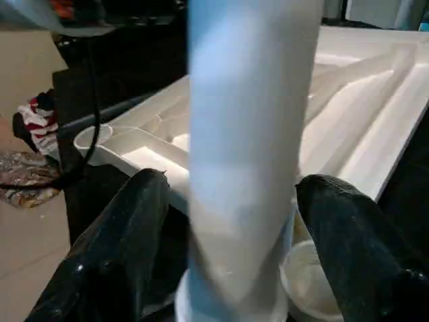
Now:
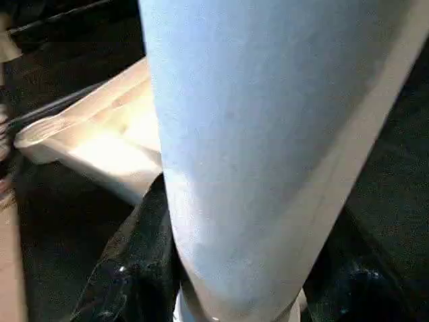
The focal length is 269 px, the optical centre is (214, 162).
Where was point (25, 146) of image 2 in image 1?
[80, 148]
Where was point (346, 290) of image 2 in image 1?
on the gripper
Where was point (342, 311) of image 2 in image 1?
on the gripper
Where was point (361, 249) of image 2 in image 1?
on the gripper
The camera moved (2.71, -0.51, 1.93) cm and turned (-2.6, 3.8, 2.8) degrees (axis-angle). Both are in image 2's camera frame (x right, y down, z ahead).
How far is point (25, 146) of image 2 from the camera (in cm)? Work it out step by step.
In image 1: (80, 148)
Lens distortion: small
Corrected for the turn = (80, 148) rotated by (2.6, -3.8, -2.8) degrees = (56, 142)
Disparity in x = 56 - 25 = 31 px
Pixels from centre = 56 - 214 = -158 px
Depth = (focal length * move right - pixels from centre * move ahead) / disparity = (269 * 2.71 - (-158) * 1.93) / 31 = (728.99 - (-304.94)) / 31 = 1033.93 / 31 = 33.4 cm
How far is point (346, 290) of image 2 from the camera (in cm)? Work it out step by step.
In image 1: it moves with the camera, so can't triangulate
Depth by eye ≈ 6.4 cm
